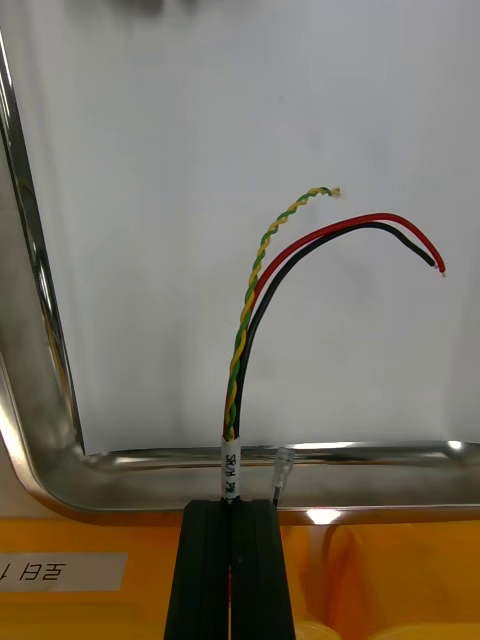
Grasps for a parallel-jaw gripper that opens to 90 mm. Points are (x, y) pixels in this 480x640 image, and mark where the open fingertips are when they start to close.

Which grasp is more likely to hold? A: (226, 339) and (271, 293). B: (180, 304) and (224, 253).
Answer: A

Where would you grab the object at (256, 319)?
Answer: [[219, 291], [287, 321]]

